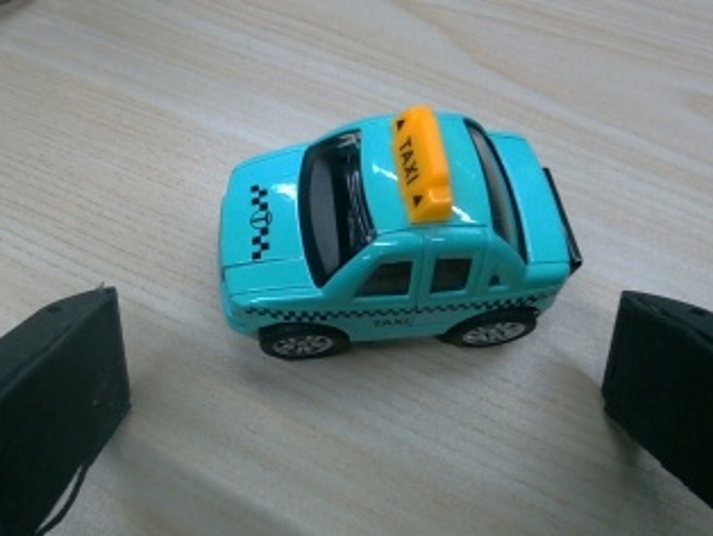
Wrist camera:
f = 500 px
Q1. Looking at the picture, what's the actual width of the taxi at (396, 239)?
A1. Roughly 4.0cm.

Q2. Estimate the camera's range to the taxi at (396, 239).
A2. Roughly 7.6cm.

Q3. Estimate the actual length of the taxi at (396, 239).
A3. Roughly 6.2cm.

